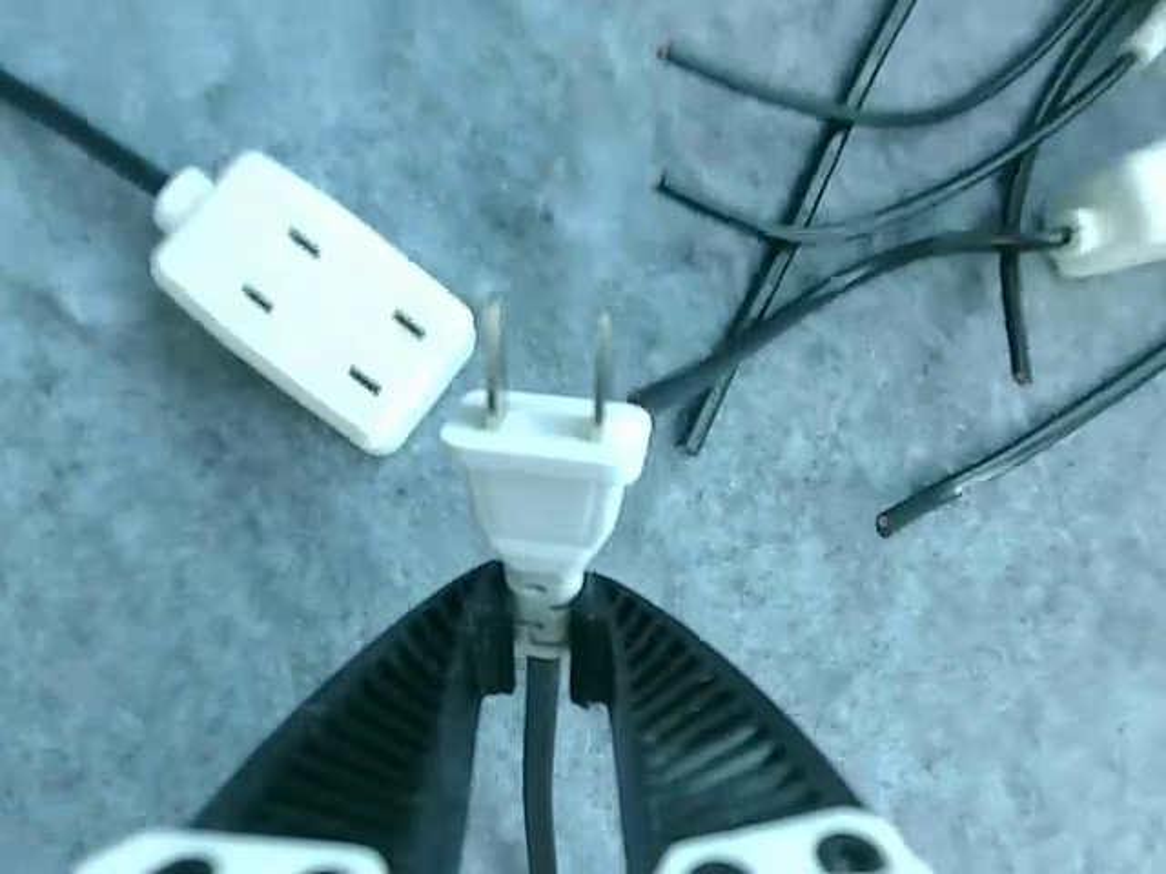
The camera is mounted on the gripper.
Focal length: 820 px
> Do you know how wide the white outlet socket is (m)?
~0.030 m
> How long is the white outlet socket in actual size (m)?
~0.057 m
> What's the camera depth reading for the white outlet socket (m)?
~0.136 m
